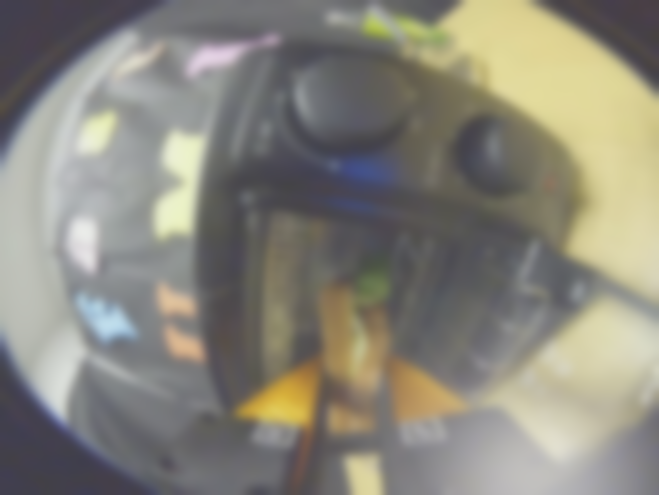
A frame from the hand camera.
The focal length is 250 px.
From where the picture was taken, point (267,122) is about 7.3 centimetres away.
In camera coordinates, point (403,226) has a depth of 9.1 centimetres.
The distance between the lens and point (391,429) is 6.1 centimetres.
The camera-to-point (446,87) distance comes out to 6.9 centimetres.
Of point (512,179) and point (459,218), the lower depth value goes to point (512,179).
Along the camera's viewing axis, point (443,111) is 7.2 centimetres out.
